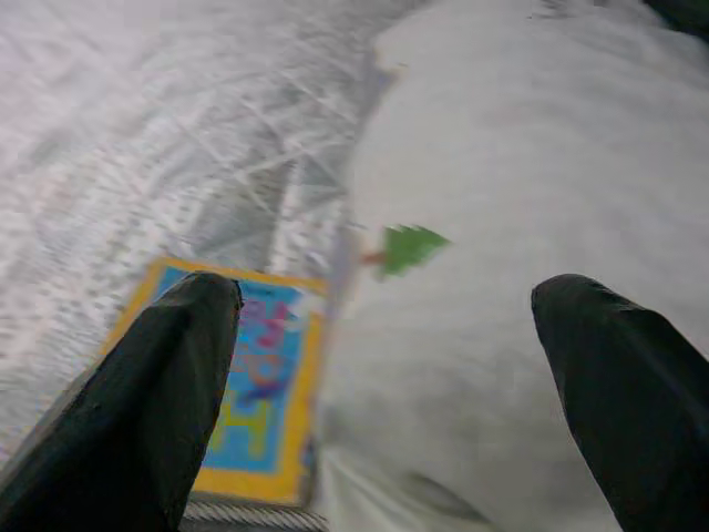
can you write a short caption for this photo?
a robot gripper hovers over a colorful book and some white fabric with a little green tree on it.
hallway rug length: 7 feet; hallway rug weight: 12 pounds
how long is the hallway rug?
7 feet
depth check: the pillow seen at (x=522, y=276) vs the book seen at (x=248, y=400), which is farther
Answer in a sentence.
Looking at the pillow seen at (x=522, y=276) and the book seen at (x=248, y=400), the one further back is the book.
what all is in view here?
a yellow and blue book, white pillow-like fabric with a green tree on it, a grey patterned surface and two dark gripper fingers.
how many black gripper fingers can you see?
two
